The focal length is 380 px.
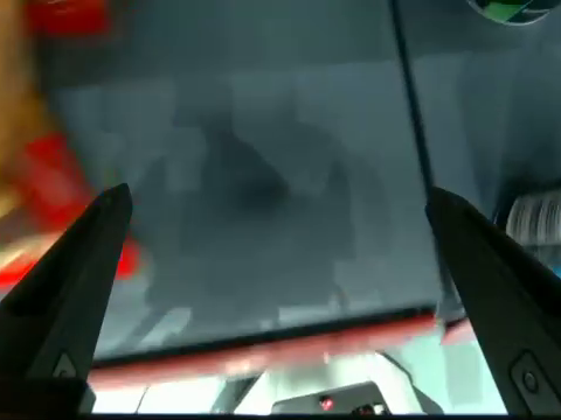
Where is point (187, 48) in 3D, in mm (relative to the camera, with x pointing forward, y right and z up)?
(199, -49, 85)

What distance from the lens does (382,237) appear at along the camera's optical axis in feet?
0.674

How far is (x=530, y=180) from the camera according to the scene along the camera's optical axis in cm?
21.6

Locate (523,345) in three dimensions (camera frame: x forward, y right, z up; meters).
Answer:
(0.089, 0.054, -0.031)

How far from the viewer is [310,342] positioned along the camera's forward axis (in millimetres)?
191

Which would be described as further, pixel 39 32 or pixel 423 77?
pixel 423 77

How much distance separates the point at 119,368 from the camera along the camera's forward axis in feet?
0.565

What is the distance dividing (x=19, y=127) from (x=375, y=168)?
0.172 meters

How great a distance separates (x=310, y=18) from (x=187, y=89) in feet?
0.262

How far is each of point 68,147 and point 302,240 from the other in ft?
0.415

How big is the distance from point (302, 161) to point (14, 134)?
13.2cm

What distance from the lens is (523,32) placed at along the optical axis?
0.224m

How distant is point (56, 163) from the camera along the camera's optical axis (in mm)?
168

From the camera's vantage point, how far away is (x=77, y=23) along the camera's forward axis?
186 mm

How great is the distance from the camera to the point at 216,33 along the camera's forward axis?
0.203 metres

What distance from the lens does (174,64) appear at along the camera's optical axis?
7.76 inches

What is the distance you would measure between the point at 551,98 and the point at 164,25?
0.214 meters

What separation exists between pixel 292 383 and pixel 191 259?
0.083 metres

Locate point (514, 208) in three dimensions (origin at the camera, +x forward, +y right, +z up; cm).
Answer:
(20.3, 11.9, 0.1)

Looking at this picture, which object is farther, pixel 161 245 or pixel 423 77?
pixel 423 77
